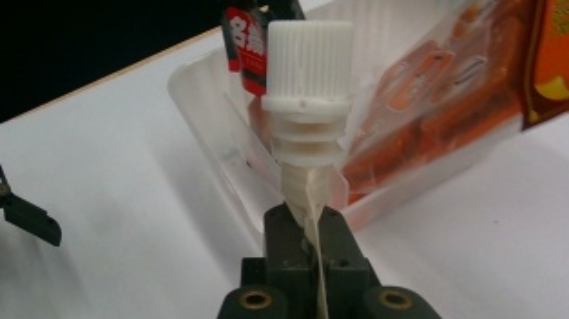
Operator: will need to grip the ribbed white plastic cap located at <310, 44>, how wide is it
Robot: 1.9 cm.
